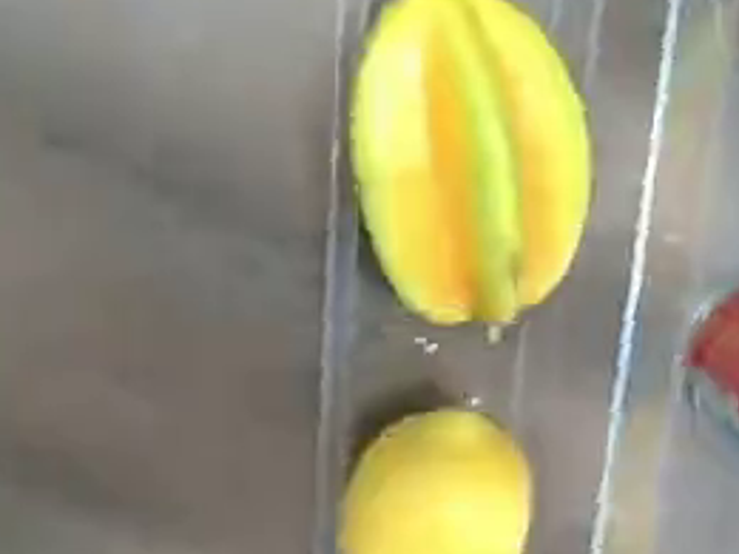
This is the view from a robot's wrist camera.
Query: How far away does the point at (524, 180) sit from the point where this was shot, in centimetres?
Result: 32.3 cm
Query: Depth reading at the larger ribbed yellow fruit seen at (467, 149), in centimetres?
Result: 31.0 cm
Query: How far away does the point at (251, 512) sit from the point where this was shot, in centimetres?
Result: 39.4 cm
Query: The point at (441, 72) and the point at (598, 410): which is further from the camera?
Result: the point at (598, 410)
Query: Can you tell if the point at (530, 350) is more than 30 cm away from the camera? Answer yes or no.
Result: yes
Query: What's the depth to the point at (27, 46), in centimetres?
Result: 33.3 cm
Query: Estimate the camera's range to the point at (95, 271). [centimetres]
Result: 35.6 cm
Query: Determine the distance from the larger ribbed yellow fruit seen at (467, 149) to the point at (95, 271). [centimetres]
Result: 12.9 cm
